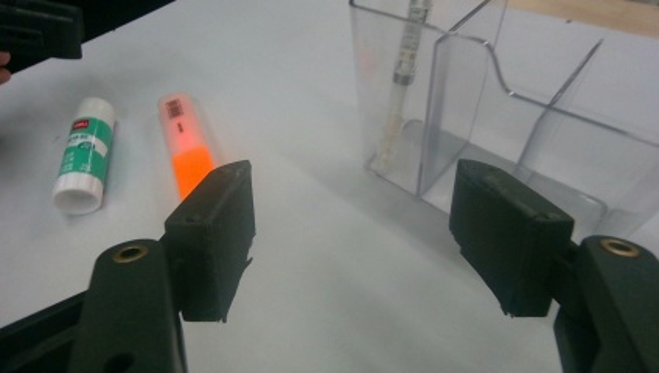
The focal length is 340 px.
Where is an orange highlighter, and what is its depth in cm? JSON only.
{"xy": [193, 165], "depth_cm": 21.2}
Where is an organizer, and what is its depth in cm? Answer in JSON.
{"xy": [451, 115], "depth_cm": 13.7}
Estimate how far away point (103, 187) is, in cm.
22.1
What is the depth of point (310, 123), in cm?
24.7
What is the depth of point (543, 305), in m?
0.074
